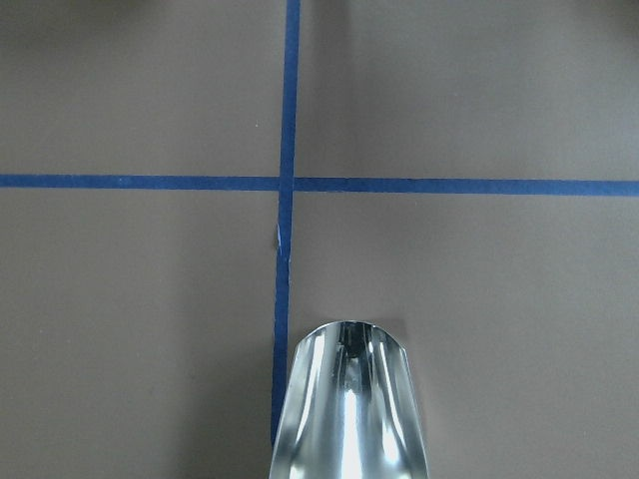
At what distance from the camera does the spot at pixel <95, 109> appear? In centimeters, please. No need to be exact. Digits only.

35

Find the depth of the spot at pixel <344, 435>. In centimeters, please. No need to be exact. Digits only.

29

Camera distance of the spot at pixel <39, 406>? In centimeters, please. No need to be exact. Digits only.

34

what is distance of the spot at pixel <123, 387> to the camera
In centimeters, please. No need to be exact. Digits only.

34

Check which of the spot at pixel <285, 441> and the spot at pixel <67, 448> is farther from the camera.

spot at pixel <67, 448>

